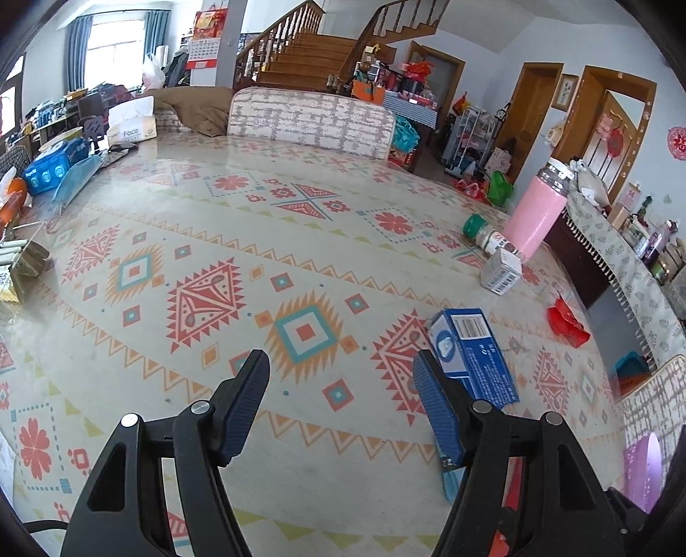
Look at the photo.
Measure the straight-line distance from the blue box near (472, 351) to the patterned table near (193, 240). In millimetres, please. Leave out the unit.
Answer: 293
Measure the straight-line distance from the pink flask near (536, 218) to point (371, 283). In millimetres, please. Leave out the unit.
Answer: 289
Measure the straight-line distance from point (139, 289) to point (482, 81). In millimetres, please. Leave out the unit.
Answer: 5200
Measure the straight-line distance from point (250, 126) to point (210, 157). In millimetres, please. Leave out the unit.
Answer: 190
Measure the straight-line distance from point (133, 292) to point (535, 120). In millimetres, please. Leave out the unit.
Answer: 3782
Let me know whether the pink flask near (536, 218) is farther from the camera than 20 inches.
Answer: no
